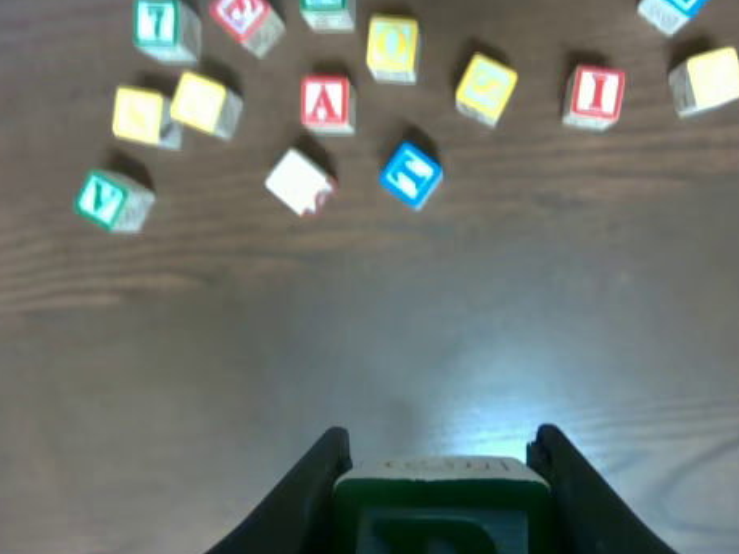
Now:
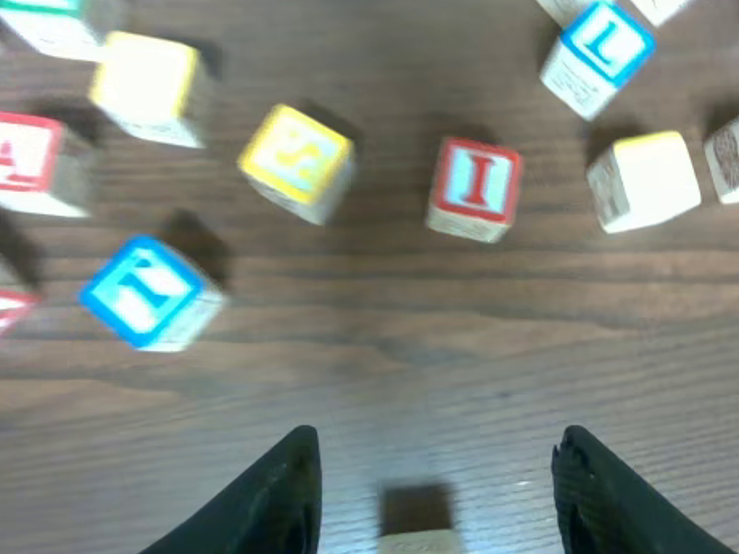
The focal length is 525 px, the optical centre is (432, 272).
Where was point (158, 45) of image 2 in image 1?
[399, 24]
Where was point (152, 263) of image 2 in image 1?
[413, 158]
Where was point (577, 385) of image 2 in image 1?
[657, 217]
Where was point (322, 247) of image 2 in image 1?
[495, 140]
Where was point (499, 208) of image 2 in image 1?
[611, 109]
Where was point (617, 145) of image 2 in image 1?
[689, 60]
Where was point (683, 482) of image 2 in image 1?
[724, 272]
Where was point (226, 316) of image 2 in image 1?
[441, 186]
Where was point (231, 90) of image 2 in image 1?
[429, 40]
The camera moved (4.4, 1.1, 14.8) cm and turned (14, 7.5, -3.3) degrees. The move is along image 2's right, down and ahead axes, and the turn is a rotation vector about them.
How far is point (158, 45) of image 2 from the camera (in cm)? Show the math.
Match in image 1: (399, 24)
Lens distortion: small
Without the rotation = (399, 24) rotated by (-14, -7.5, 3.3) degrees = (344, 162)
Parallax in x = 344 - 158 = 186 px
Pixels from centre = 344 - 432 = -88 px
Depth = (focal length * move right - pixels from centre * move ahead) / parallax = (525 * 4.4 - (-88) * 14.8) / 186 = (2310 - (-1302.4)) / 186 = 3612.4 / 186 = 19.4 cm
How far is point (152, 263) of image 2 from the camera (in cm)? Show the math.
Match in image 1: (413, 158)
Lens distortion: small
Without the rotation = (413, 158) rotated by (-14, -7.5, 3.3) degrees = (347, 285)
Parallax in x = 347 - 152 = 195 px
Pixels from centre = 347 - 432 = -85 px
Depth = (focal length * move right - pixels from centre * move ahead) / parallax = (525 * 4.4 - (-85) * 14.8) / 195 = (2310 - (-1258)) / 195 = 3568 / 195 = 18.3 cm
